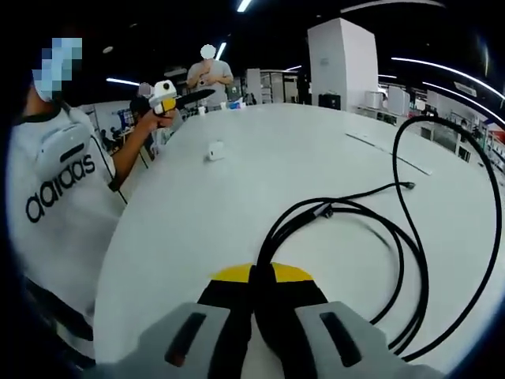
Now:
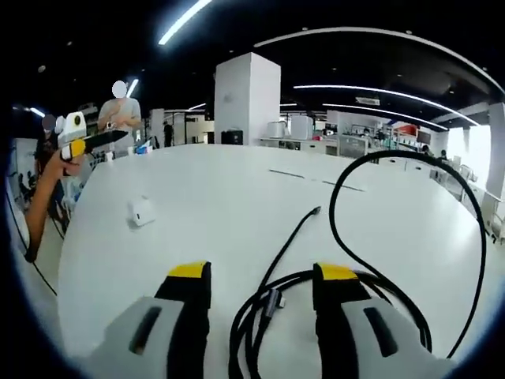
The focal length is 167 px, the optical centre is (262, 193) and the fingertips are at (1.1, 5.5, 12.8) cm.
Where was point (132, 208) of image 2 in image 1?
[208, 146]
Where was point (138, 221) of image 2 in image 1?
[211, 157]
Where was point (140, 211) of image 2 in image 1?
[213, 149]
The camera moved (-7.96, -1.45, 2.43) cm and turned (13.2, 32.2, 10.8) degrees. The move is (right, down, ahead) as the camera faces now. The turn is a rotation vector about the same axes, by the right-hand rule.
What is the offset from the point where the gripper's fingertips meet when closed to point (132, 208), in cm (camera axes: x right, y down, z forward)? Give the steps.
In image 1: (208, 146)
Lens distortion: too large to triangulate
Depth: about 18.6 cm
Right of the camera: about -18.6 cm
Down from the camera: about 2.2 cm
Offset = (right, down, depth) - fingertips = (-18.6, 2.2, 18.6) - (1.1, 5.5, 12.8) = (-19.7, -3.3, 5.8) cm
Between the fingers? no
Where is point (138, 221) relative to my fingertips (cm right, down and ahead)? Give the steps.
In image 1: (211, 157)
Lens distortion: too large to triangulate
Depth: about 19.3 cm
Right of the camera: about -18.2 cm
Down from the camera: about 4.2 cm
Offset = (right, down, depth) - fingertips = (-18.2, 4.2, 19.3) - (1.1, 5.5, 12.8) = (-19.3, -1.3, 6.5) cm
Between the fingers? no
